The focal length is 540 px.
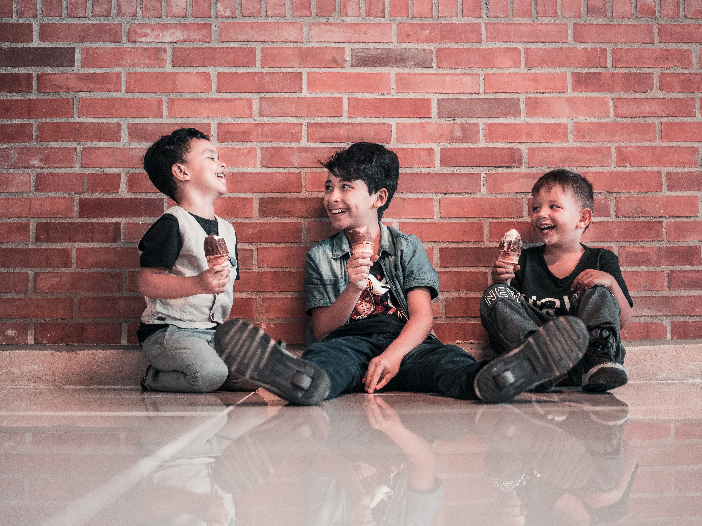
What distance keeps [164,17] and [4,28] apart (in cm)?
65

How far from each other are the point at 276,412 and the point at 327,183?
104cm

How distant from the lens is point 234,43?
225cm

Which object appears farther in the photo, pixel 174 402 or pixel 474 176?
pixel 474 176

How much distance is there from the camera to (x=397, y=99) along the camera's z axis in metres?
2.27

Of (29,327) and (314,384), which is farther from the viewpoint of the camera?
(29,327)

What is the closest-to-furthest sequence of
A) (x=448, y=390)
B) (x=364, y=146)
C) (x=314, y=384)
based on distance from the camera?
(x=314, y=384), (x=448, y=390), (x=364, y=146)

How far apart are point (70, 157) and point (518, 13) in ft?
6.44

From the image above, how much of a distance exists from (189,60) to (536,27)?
1.47 m

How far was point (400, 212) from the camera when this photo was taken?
7.40 ft

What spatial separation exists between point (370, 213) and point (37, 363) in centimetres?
144

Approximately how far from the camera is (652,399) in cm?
160

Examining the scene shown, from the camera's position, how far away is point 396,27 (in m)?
2.28

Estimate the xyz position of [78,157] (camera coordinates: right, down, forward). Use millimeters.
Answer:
(-1115, -434, 2203)

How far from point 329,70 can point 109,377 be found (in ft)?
5.00

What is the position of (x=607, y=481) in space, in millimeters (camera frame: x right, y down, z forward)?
(340, 290, 725)

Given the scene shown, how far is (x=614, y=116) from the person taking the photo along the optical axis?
2.32 m

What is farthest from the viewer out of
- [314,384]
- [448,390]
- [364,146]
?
[364,146]

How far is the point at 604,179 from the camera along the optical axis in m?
2.29

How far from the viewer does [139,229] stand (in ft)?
7.17

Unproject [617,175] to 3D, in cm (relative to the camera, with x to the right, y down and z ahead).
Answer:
(112, -37, 230)

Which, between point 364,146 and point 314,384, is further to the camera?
point 364,146

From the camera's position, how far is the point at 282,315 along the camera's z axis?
7.19ft
